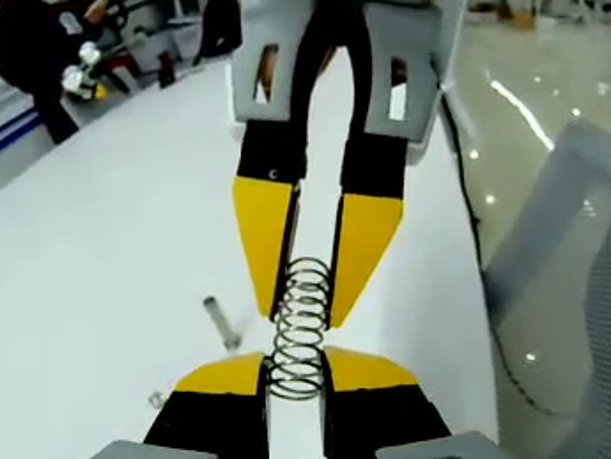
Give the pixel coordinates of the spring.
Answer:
[305, 318]

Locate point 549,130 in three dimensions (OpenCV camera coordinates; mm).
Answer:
(1535, -554, 1923)

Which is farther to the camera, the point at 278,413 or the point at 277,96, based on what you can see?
the point at 278,413

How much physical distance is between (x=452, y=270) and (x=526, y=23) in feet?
16.54

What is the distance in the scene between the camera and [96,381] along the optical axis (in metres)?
0.30

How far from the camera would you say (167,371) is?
1.012ft

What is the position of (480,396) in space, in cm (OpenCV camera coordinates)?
(12.7, 12.4, 23.4)

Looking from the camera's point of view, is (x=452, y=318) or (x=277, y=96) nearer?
(x=277, y=96)

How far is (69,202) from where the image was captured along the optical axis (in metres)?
0.66

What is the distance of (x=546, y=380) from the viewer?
23.9 cm

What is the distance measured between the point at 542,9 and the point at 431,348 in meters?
5.21

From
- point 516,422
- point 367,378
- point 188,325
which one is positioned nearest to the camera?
point 367,378

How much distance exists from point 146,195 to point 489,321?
544mm

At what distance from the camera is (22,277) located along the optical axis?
0.47 m

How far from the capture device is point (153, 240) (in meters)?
0.48

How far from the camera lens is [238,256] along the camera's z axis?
42.3cm

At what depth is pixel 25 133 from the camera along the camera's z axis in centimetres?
190.6

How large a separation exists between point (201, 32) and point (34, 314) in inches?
93.38
